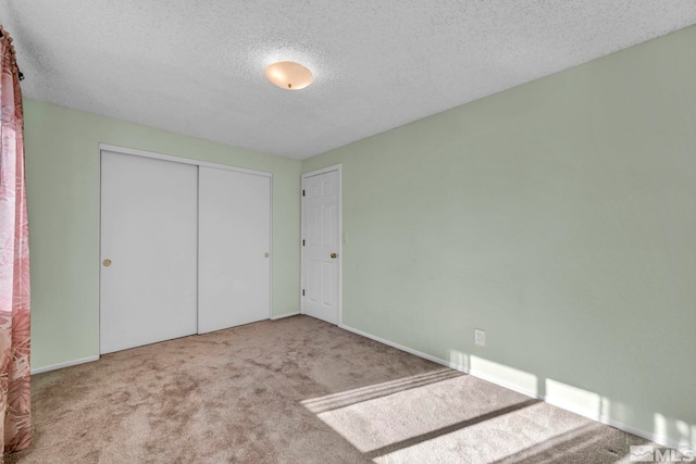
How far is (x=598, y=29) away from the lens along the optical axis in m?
1.68

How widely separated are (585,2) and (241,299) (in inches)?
162

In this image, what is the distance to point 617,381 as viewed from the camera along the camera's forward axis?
5.99ft

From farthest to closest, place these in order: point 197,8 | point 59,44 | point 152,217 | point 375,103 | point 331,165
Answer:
point 331,165 > point 152,217 > point 375,103 > point 59,44 > point 197,8

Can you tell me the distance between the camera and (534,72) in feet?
6.89

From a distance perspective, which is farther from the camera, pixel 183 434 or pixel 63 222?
pixel 63 222

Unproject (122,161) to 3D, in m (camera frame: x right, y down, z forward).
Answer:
(-2.37, -0.74, 3.05)

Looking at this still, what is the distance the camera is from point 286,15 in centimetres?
158

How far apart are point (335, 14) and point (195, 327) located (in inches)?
139

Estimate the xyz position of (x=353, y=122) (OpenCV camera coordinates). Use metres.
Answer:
(0.06, -1.14, 3.03)

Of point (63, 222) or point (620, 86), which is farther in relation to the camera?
point (63, 222)

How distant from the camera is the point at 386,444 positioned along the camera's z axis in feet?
5.51

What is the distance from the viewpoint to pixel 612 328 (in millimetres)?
1843

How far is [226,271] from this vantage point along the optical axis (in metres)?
3.77

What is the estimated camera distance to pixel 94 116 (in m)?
2.85

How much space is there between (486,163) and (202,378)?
299cm

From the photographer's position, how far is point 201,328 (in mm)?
3531

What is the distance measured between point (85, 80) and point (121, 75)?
0.35 m

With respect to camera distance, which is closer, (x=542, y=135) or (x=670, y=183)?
(x=670, y=183)

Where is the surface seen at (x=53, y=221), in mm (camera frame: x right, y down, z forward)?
(-2653, -98, 2621)

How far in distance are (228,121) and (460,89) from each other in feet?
7.35

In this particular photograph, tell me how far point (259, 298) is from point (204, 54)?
2999mm

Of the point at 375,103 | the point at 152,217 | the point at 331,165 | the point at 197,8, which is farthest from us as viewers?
the point at 331,165
